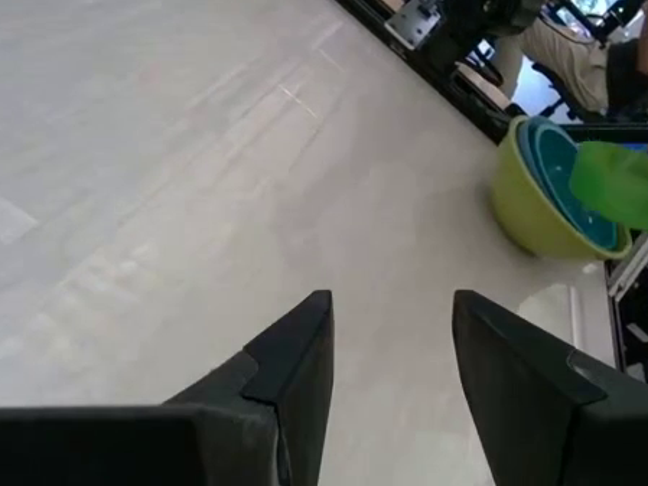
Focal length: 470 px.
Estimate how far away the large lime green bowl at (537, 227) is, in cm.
47.3
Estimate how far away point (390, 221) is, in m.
0.428
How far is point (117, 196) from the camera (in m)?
0.284
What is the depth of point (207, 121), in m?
0.360
